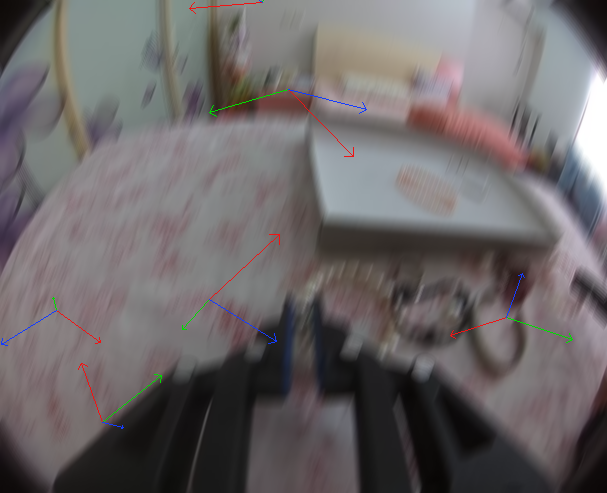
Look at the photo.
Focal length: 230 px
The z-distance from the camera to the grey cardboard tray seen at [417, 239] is 0.14m.
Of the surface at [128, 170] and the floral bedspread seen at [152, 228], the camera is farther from the surface at [128, 170].
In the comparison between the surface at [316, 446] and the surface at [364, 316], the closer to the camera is the surface at [316, 446].
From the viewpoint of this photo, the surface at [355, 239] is 0.14m away.
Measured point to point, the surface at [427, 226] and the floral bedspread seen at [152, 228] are 0.21m apart.
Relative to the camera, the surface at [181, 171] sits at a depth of 0.22m.
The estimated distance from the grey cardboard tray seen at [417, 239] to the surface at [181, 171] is 0.24m.
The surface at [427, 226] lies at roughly 0.14m from the camera.
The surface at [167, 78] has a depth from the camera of 0.93m.
